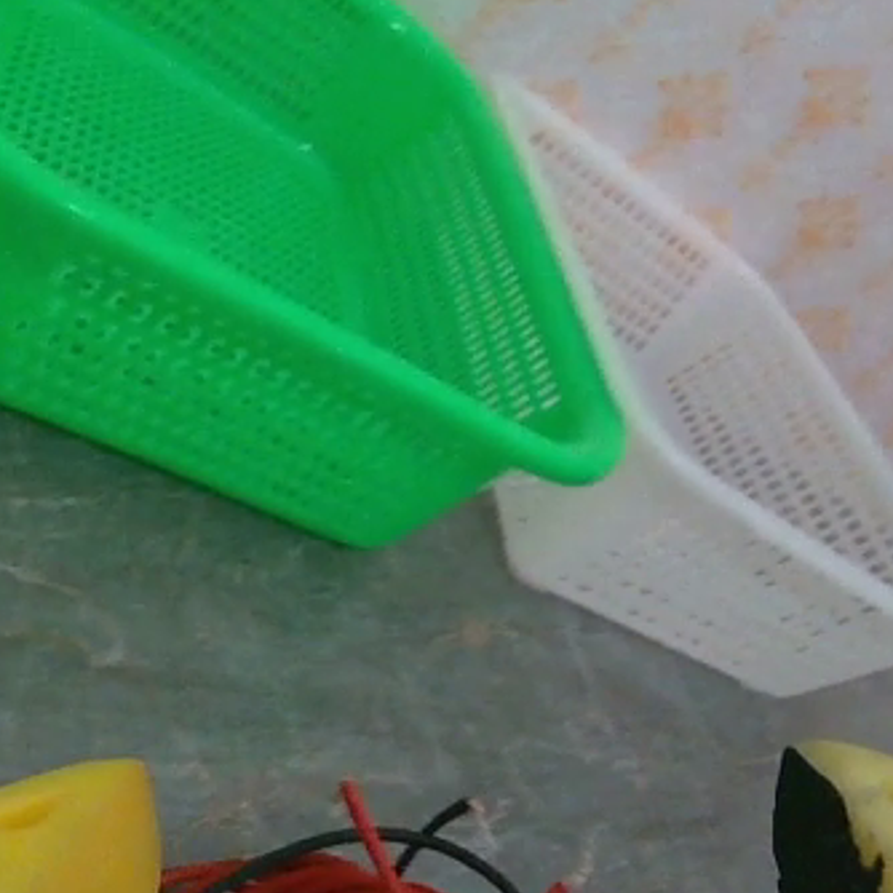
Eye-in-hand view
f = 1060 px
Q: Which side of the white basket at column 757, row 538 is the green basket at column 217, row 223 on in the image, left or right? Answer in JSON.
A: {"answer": "left"}
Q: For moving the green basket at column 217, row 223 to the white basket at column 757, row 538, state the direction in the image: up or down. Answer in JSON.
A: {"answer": "down"}
